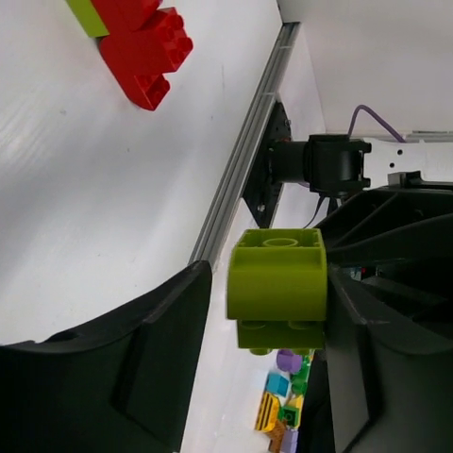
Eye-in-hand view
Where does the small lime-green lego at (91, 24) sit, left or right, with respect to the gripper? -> left
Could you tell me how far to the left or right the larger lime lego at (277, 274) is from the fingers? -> right: 0.7 cm
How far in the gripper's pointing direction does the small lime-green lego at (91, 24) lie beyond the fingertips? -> 18.4 cm
